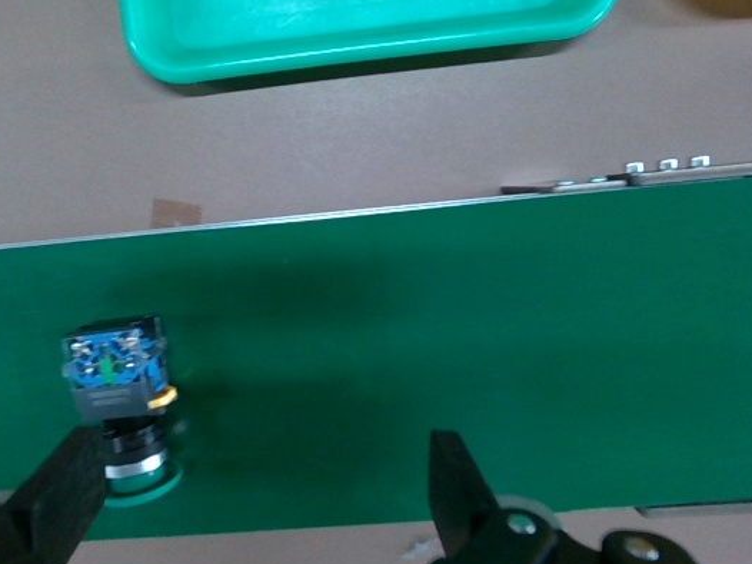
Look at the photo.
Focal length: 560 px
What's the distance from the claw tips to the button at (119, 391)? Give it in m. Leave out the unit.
0.094
